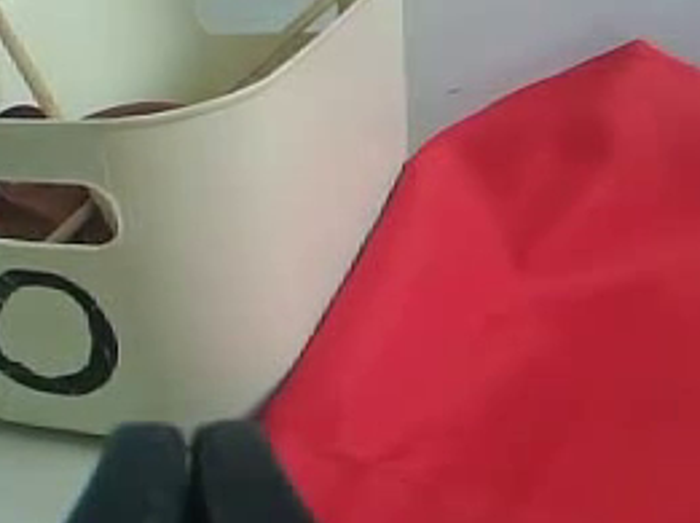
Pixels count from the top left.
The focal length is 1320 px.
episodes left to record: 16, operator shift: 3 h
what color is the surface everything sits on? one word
White
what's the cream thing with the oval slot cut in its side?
It's a plastic bin or basket with a handle hole.
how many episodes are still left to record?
There are 16 episodes left to record.
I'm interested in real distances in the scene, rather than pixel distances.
distance from point (x=666, y=387) to point (x=116, y=422)?
20 cm.
How far is point (x=476, y=30) from point (x=577, y=221)?
14 cm.
Can you estimate how far the cloth seen at (x=669, y=449) is from point (x=183, y=350)?
17 cm.
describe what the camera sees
A cream plastic bin with a black ring drawn on it stands next to a large piece of red fabric, with dark gripper fingertips at the bottom edge.
